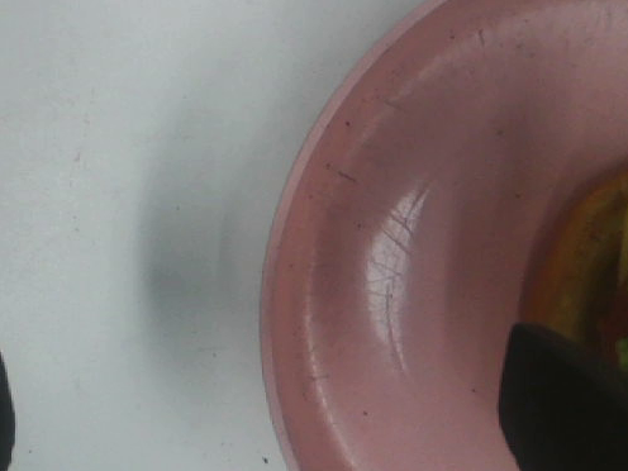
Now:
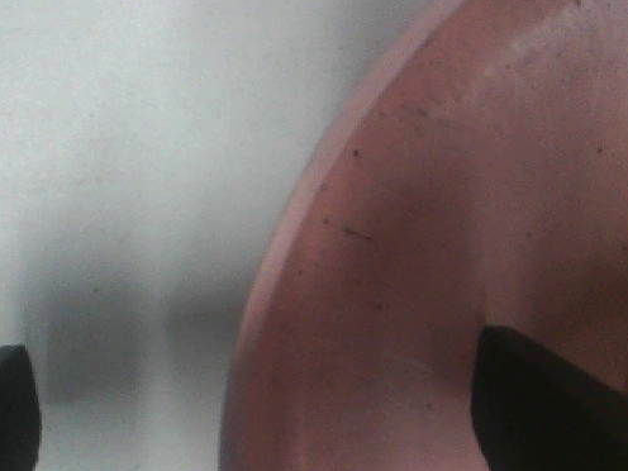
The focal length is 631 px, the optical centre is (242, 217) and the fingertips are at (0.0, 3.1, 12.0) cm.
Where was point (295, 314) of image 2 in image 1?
[306, 226]
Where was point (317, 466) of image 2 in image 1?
[316, 331]
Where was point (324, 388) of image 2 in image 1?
[323, 278]
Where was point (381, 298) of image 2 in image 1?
[361, 219]
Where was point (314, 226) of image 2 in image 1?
[319, 167]
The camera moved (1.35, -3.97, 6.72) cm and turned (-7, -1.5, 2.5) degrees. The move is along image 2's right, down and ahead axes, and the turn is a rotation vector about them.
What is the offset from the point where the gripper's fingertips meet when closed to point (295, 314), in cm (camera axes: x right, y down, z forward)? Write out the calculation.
Match in image 1: (306, 226)
Lens distortion: small
Corrected for the turn = (306, 226) rotated by (7, 1.5, -2.5) degrees = (322, 145)
Shift in y = 145 − 314 = -169 px
Pixels from centre = 145 − 217 = -72 px
Depth = (focal length × move down − pixels from centre × move ahead) / shift = (631 × (-3.97) − (-72) × 6.72) / (-169) = (-2505.07 − (-483.84)) / (-169) = -2021.23 / (-169) = 12.0 cm
Right of the camera = (x − centre x) × depth / focal length = (295 − 242) × 12.0 / 631 = 1.0 cm
Down from the camera = (y − centre y) × depth / focal length = (314 − 217) × 12.0 / 631 = 1.8 cm
From the fingertips = (right, down, depth) − fingertips = (1.0, 1.8, 12.0) − (0.0, 3.1, 12.0) = (1.0, -1.3, 0.0) cm
Would the fingertips close on that exact spot? maybe
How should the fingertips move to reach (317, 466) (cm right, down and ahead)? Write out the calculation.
Match in image 1: (316, 331)
Lens distortion: small
Corrected for the turn = (316, 331) rotated by (7, 1.5, -2.5) degrees = (335, 249)
Shift in y = 249 − 466 = -217 px
Pixels from centre = 249 − 217 = 32 px
Depth = (focal length × move down − pixels from centre × move ahead) / shift = (631 × (-3.97) − 32 × 6.72) / (-217) = (-2505.07 − 215.04) / (-217) = -2720.11 / (-217) = 12.5 cm
Right of the camera = (x − centre x) × depth / focal length = (317 − 242) × 12.5 / 631 = 1.5 cm
Down from the camera = (y − centre y) × depth / focal length = (466 − 217) × 12.5 / 631 = 4.9 cm
From the fingertips = (right, down, depth) − fingertips = (1.5, 4.9, 12.5) − (0.0, 3.1, 12.0) = (1.5, 1.8, 0.5) cm
Would the fingertips close on that exact spot? maybe
